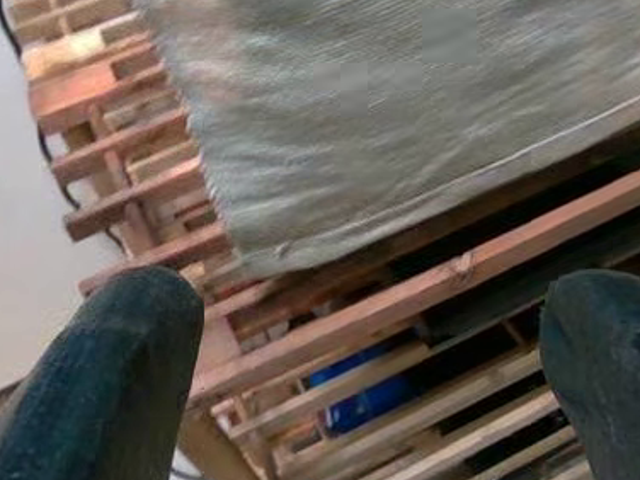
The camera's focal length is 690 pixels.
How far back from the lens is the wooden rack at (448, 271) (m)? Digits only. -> 0.292
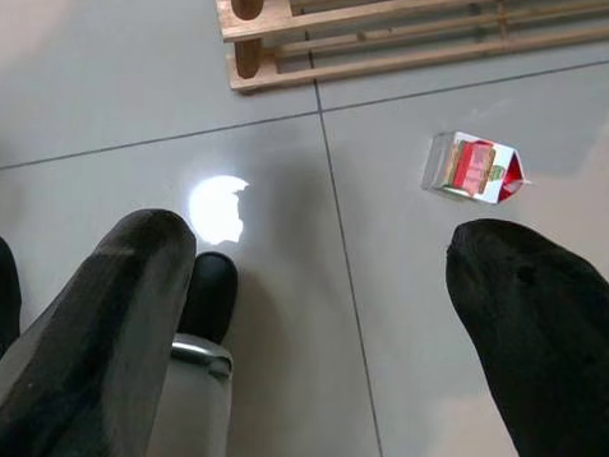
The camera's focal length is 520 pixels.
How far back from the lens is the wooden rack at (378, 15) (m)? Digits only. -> 0.373
